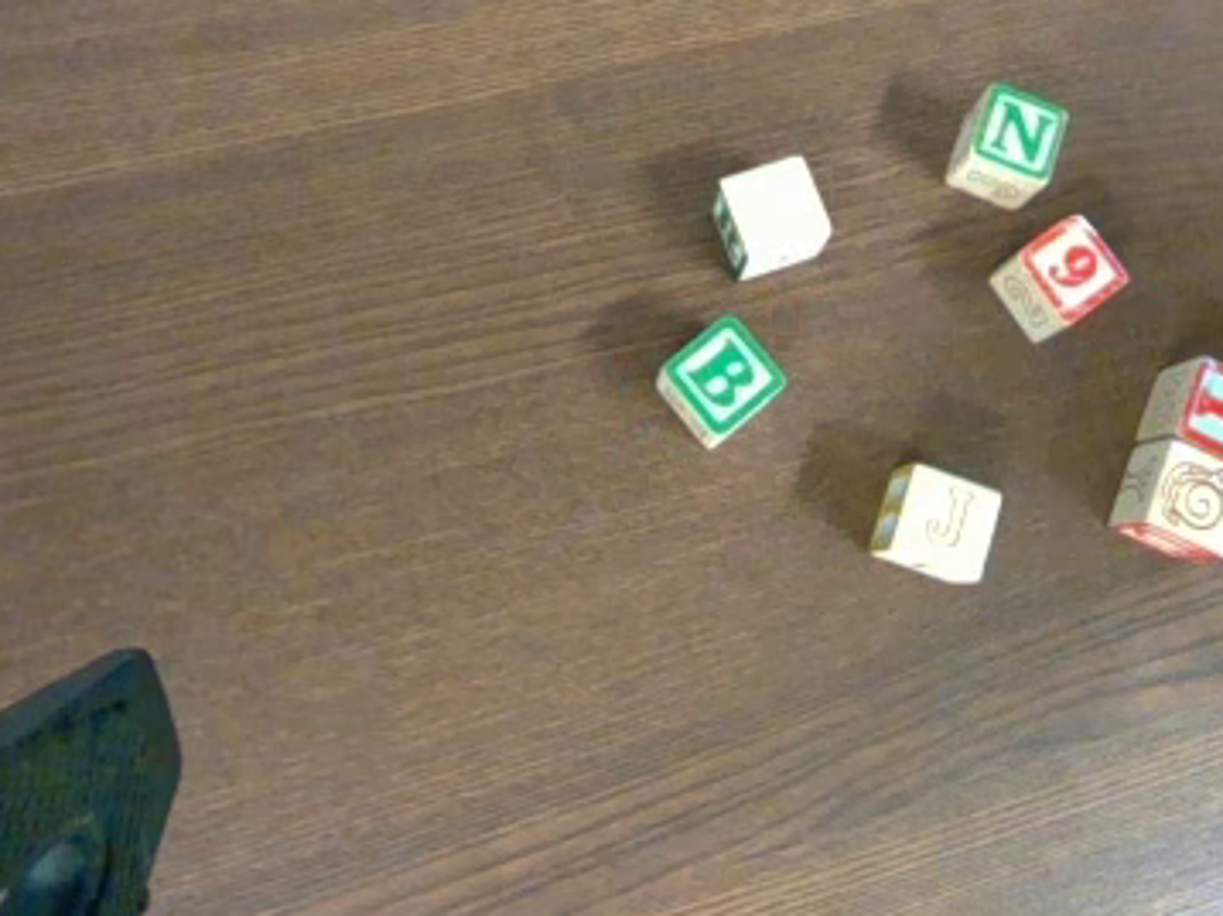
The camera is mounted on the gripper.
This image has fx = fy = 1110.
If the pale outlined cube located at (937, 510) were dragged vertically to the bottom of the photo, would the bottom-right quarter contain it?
yes
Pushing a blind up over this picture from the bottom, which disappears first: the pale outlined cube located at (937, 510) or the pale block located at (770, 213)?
the pale outlined cube
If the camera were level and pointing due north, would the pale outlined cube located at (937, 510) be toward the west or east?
east
